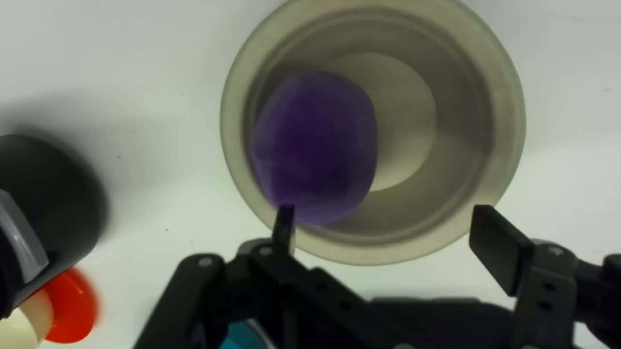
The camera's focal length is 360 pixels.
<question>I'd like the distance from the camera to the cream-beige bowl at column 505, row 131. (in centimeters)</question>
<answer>17.5 centimeters.</answer>
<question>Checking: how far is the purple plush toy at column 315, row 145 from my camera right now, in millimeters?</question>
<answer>151 millimeters.</answer>
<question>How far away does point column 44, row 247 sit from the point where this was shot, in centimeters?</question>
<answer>21.5 centimeters.</answer>
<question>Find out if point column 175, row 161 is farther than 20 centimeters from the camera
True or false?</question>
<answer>True.</answer>
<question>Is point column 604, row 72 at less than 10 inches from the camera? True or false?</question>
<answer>True.</answer>
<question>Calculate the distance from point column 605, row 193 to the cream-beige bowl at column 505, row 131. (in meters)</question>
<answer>0.097 meters.</answer>
